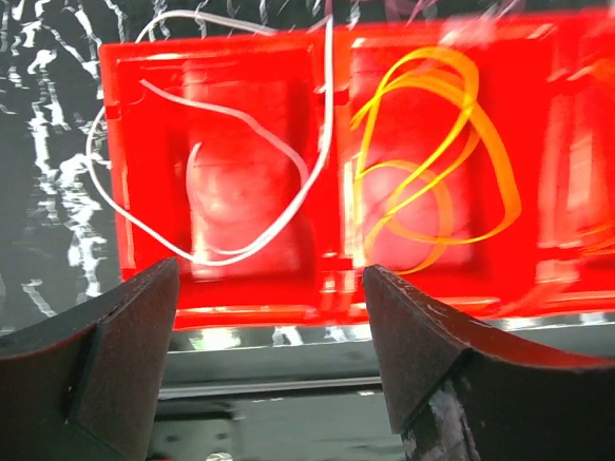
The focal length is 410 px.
[request] How much lateral travel brings the tool tip in line with the glossy red tray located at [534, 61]?
A. 136 mm to the left B. 136 mm to the right
[reply] B
